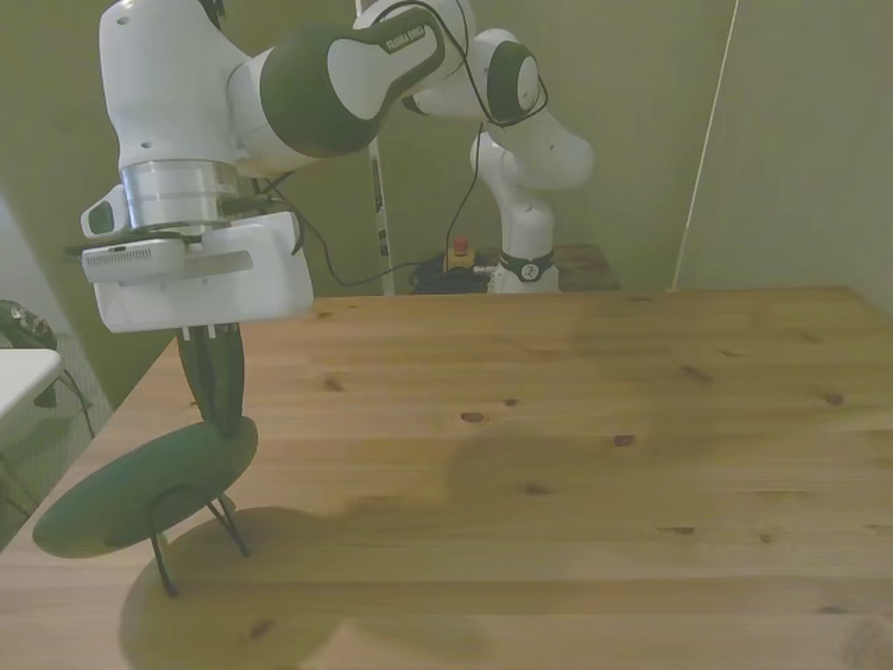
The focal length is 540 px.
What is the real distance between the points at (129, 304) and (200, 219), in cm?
10.9
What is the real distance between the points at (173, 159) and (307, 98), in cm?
10.8
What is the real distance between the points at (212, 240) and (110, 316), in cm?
13.1
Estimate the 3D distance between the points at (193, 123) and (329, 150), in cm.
10.1
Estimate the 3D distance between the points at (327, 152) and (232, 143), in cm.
8.6
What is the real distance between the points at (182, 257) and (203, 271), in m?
0.03
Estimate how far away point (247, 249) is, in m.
0.41
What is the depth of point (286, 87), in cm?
39.9
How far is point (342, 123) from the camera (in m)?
0.42
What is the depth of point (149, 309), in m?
0.45
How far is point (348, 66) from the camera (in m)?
0.41
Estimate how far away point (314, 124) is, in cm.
41.2
